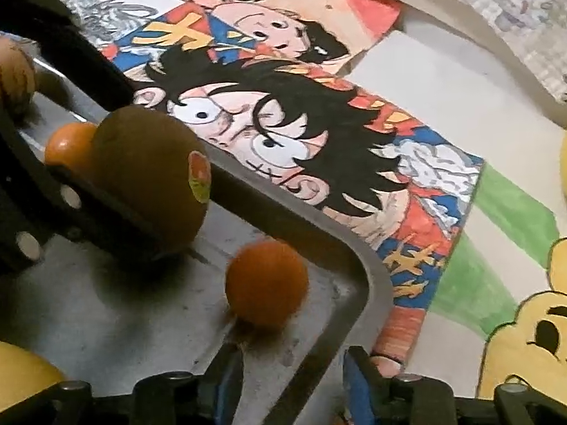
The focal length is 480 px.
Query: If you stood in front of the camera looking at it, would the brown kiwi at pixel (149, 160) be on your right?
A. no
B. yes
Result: B
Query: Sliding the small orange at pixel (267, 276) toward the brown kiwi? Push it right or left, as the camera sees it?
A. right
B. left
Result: B
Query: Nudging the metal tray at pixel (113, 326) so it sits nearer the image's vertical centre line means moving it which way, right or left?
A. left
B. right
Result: B
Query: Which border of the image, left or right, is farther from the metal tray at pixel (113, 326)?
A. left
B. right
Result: B
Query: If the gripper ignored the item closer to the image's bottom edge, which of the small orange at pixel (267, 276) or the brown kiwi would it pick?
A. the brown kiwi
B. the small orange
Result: A
